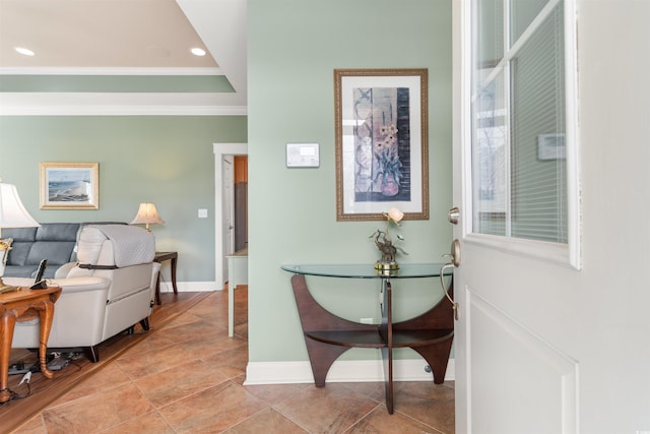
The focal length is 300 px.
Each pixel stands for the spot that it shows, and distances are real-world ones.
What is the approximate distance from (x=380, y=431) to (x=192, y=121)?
4436 millimetres

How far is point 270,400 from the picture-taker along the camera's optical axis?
174 centimetres

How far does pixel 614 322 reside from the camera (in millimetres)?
365

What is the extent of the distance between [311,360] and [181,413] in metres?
0.75

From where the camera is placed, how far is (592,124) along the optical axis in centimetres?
41

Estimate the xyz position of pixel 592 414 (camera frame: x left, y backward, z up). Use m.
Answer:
(-0.36, -0.41, -0.27)

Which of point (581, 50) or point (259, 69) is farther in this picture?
point (259, 69)

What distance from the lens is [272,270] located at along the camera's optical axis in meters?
1.97

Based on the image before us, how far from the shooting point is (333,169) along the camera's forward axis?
6.45 ft

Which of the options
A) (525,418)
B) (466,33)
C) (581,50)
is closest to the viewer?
(581,50)

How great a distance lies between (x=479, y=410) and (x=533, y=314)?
406 mm

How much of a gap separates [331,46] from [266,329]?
1884mm

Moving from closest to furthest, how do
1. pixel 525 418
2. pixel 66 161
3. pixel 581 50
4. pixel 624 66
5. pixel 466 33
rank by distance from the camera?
pixel 624 66 → pixel 581 50 → pixel 525 418 → pixel 466 33 → pixel 66 161

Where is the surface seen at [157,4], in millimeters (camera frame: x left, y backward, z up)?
(1502, -2725, 1908)

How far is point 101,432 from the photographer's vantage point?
1493 millimetres

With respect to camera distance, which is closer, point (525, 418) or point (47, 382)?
point (525, 418)

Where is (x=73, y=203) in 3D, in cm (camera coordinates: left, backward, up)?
(365, -439, 19)

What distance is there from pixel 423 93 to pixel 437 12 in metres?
0.52

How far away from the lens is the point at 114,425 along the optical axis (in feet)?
5.07

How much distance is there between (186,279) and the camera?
14.5ft

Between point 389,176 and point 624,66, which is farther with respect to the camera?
point 389,176

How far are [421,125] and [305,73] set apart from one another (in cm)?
82

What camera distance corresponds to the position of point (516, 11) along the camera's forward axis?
2.20 feet
